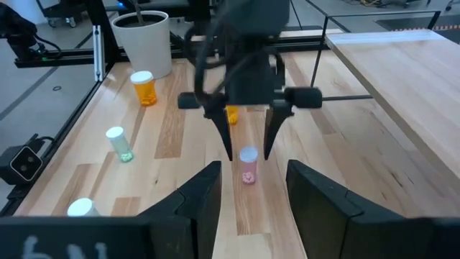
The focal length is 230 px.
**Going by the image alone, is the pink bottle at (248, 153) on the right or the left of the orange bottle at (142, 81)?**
Right

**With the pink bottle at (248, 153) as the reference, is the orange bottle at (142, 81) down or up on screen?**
Up

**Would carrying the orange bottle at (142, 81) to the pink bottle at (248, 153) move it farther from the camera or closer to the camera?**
Closer

